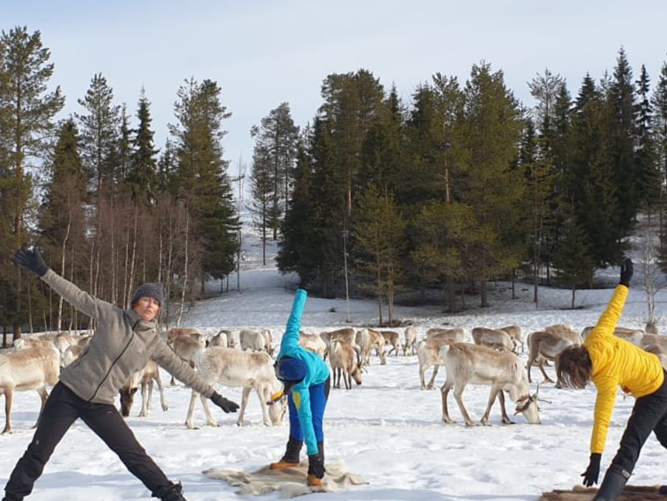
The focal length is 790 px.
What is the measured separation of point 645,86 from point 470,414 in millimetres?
72515

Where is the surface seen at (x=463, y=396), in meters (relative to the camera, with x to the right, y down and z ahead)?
(2.87, 3.24, 17.42)

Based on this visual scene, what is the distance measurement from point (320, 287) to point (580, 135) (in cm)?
2070

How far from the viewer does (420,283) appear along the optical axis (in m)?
50.8

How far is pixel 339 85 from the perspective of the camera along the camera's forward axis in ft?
213

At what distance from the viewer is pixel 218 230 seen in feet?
184

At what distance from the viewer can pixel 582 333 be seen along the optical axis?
30584mm

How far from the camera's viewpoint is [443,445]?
395 inches

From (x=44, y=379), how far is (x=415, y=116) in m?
48.9

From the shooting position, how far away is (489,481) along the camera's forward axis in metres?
7.80

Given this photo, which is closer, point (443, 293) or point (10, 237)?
point (10, 237)

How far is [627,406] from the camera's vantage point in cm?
1522

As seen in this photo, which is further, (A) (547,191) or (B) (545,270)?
(B) (545,270)

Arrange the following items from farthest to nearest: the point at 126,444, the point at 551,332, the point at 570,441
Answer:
the point at 551,332
the point at 570,441
the point at 126,444

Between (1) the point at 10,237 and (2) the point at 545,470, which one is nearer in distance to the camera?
(2) the point at 545,470

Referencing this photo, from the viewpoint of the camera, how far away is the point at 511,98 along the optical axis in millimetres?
52311

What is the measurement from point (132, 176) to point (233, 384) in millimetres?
43857

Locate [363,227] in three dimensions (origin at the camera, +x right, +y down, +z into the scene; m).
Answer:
(1.77, -1.32, 47.01)

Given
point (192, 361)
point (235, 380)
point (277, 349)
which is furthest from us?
point (277, 349)

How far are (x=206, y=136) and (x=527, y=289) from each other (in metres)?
24.8

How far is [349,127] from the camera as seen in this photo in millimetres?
57851

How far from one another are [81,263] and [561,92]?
52238 millimetres

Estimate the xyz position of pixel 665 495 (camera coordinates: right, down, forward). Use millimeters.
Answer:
(2914, 2158, 6987)
